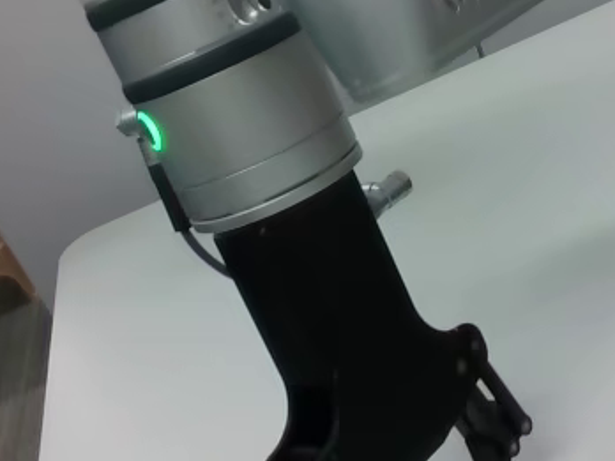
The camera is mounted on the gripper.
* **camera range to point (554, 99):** 66.8 cm
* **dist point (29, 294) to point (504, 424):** 220.4 cm
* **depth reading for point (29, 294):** 246.7 cm
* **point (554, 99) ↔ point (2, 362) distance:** 179.4 cm
